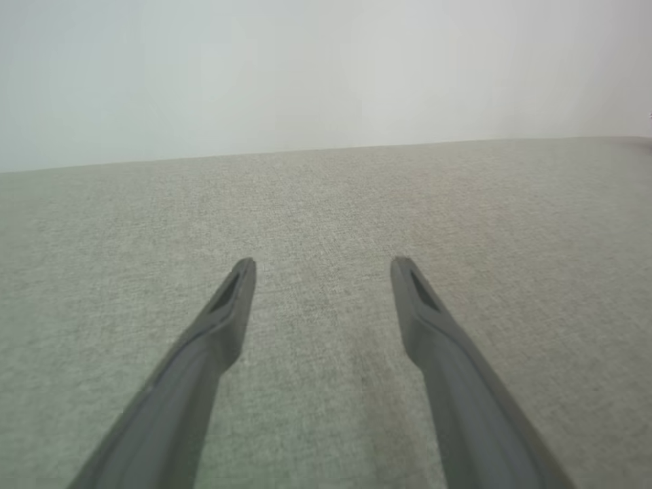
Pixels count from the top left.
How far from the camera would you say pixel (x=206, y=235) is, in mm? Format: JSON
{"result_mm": 170}

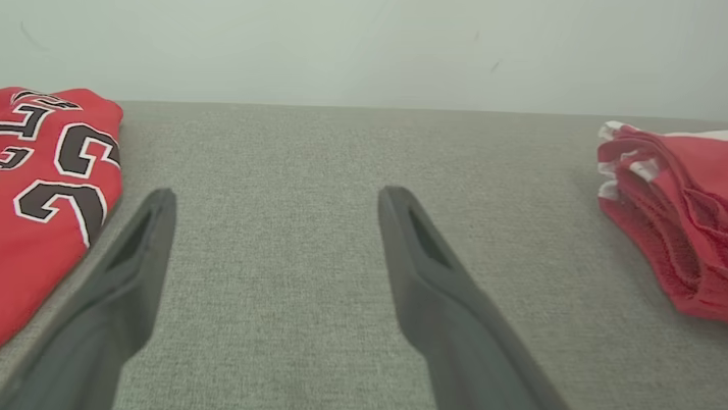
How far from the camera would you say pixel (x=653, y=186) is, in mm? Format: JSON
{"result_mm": 289}

